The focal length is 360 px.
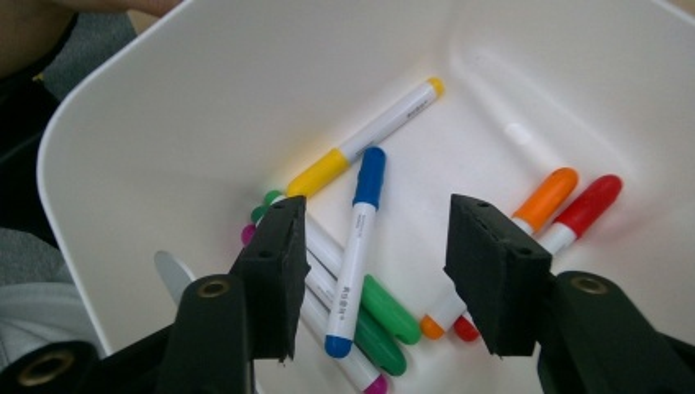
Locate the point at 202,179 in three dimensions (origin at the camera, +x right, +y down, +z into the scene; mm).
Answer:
(-81, -10, 201)

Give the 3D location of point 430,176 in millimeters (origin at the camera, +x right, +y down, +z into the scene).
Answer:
(57, -14, 245)

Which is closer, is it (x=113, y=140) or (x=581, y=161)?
(x=113, y=140)

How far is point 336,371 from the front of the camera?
22.2 cm

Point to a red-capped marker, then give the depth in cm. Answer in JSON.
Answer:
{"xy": [574, 217], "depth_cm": 21.6}

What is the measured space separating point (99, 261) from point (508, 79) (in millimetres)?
258

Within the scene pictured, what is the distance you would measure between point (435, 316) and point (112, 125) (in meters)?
0.194

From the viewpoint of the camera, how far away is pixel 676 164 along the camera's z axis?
21.2 cm

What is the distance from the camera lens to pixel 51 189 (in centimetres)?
12.2

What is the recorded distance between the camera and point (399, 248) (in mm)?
233

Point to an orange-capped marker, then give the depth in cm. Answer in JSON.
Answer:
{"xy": [525, 215], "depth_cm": 21.8}

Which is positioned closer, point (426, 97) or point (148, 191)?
point (148, 191)

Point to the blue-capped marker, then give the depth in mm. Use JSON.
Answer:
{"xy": [358, 243], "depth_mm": 224}

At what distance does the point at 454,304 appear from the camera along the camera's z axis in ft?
0.704

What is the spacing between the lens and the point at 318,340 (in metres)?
0.222

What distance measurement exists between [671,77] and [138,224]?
0.883ft

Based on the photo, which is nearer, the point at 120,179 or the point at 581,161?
the point at 120,179

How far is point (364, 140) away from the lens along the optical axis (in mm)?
248

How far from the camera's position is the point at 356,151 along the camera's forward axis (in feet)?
0.815

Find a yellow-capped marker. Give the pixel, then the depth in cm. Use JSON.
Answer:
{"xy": [361, 143], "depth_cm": 24.8}

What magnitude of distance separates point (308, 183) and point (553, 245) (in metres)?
0.158
